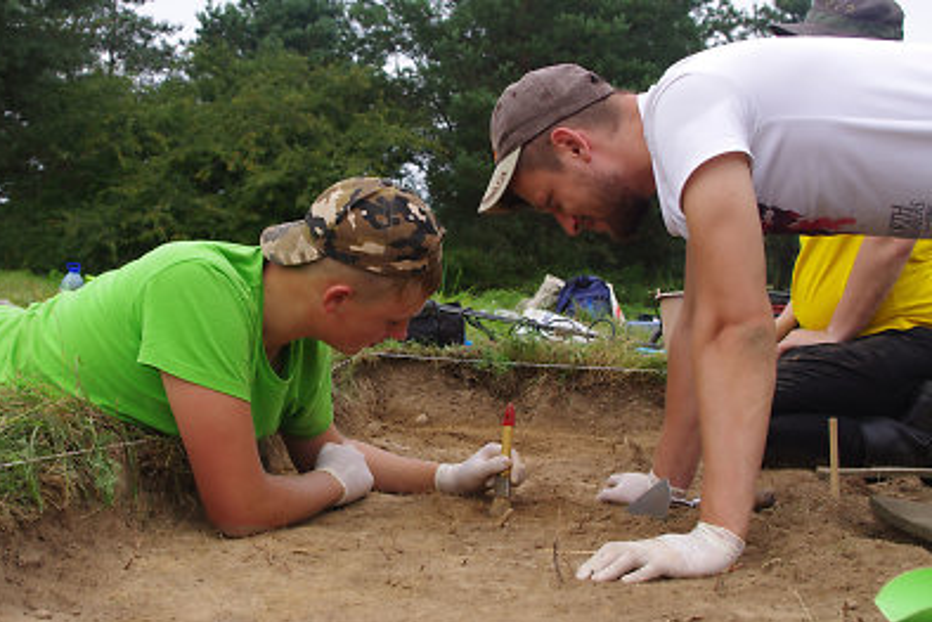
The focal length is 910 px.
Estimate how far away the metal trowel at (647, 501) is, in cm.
234.4
